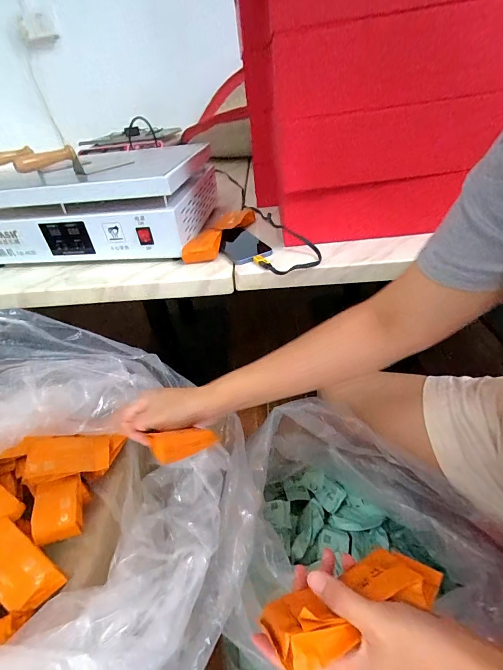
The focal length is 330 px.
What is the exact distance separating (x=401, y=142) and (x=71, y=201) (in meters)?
0.53

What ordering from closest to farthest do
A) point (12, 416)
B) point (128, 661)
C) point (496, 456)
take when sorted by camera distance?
point (128, 661) < point (12, 416) < point (496, 456)

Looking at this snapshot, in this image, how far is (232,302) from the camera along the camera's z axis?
1.854 feet

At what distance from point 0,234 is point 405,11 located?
70.3 centimetres

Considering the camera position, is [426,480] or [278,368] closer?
[278,368]

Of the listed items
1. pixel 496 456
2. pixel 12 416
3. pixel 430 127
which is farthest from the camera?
pixel 430 127

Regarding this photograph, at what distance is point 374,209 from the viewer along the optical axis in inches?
21.75

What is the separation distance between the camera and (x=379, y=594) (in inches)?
9.63

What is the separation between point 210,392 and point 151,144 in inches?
50.56

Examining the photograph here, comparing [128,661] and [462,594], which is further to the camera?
[462,594]

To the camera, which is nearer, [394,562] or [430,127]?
[394,562]

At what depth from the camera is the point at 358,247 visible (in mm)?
571

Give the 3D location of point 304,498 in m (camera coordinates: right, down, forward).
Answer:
(0.119, 0.373, 0.730)

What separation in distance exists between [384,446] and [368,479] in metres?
0.09

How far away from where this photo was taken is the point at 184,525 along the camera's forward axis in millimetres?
403

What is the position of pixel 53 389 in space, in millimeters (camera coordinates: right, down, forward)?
(-285, 80, 455)

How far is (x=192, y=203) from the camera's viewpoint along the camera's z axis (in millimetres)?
634

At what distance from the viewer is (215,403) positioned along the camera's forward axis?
35.3cm

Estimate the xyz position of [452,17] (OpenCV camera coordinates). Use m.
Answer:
(0.247, -0.391, 0.437)

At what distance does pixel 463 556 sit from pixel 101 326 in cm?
71.6

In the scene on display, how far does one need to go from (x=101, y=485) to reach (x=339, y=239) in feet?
1.80

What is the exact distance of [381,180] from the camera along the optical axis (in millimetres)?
532

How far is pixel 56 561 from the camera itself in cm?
38.4
